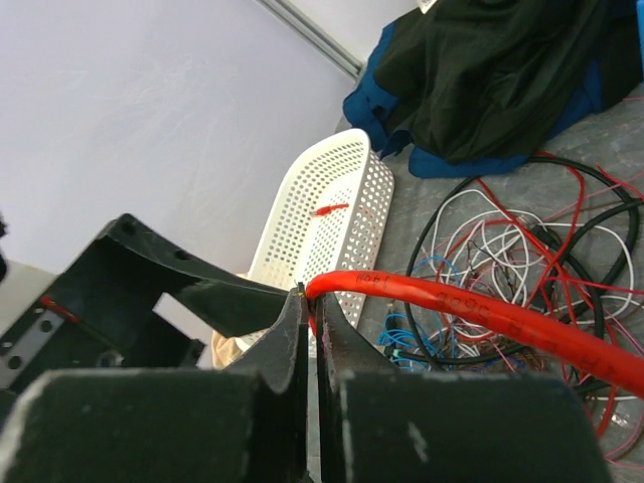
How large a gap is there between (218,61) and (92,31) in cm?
21.8

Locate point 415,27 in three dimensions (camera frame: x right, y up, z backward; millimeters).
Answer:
(122, 275, -499)

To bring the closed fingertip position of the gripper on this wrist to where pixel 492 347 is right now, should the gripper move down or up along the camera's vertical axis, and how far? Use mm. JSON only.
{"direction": "down", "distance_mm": 77}

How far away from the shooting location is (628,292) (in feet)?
1.000

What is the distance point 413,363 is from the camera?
425 millimetres

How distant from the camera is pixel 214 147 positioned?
78.9cm

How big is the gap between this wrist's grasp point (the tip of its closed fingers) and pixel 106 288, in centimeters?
13.0

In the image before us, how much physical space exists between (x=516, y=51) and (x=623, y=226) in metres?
0.174

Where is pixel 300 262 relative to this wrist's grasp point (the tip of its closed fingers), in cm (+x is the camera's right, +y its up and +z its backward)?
(-3.4, -1.5, -56.2)

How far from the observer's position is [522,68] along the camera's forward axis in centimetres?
34.5

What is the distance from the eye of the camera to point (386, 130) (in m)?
0.630

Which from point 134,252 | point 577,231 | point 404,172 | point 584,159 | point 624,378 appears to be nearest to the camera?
point 624,378

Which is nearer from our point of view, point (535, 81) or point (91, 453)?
point (91, 453)

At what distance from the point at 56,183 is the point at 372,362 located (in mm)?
753

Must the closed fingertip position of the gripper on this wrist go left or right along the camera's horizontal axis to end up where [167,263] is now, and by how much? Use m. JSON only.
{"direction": "left", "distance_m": 0.084}

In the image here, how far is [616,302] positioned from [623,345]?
0.035 m

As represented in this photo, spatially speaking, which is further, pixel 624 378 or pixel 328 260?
pixel 328 260

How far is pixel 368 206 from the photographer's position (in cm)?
53.6

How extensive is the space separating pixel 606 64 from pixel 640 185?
0.378ft

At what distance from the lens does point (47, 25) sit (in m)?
0.633

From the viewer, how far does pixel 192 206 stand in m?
0.781

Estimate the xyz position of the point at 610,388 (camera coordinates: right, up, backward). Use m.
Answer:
(0.216, -0.109, -0.289)

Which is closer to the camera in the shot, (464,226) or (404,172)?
(464,226)

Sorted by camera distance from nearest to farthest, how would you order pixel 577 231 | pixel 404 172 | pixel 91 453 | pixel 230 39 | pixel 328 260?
1. pixel 91 453
2. pixel 577 231
3. pixel 404 172
4. pixel 328 260
5. pixel 230 39

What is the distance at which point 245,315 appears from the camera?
0.229 meters

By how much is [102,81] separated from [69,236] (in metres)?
0.278

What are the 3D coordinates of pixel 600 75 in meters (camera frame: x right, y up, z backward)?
(0.257, 0.153, -0.356)
